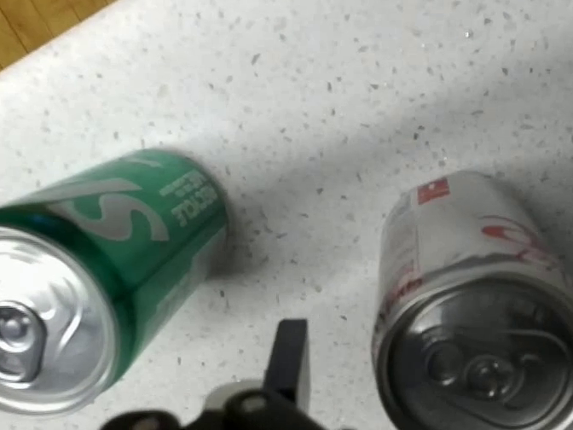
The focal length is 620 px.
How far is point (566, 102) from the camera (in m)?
0.225
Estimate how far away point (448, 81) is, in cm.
22.6
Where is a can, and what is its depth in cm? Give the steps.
Position in the image: (53, 282)
Edge pixels: (7, 205), (146, 344)
Apparent size = sqrt((146 - 7)^2 + (344 - 205)^2) = 197 px
Real size ≈ 4.9 cm
Distance = focal length * real size / apparent size = 620 * 4.9 / 197 = 15.4 cm
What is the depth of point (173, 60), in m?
0.232
